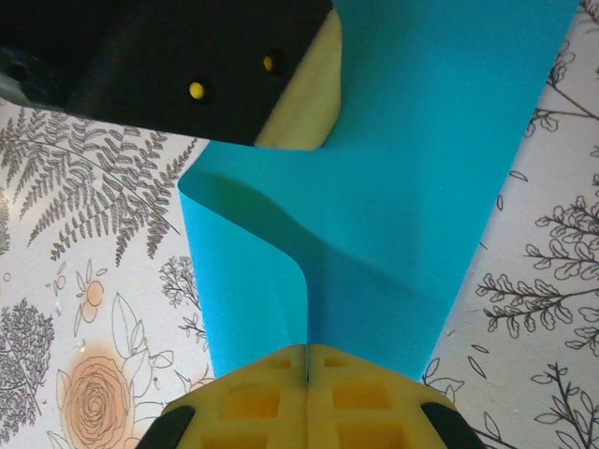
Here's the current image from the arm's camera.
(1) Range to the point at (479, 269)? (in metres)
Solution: 0.093
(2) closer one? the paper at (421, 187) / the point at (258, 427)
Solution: point at (258, 427)
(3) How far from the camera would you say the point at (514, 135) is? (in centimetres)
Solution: 9.3
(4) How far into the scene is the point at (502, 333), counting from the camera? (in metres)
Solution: 0.088
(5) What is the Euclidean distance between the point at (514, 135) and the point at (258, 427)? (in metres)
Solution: 0.090
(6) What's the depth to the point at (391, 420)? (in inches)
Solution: 2.3
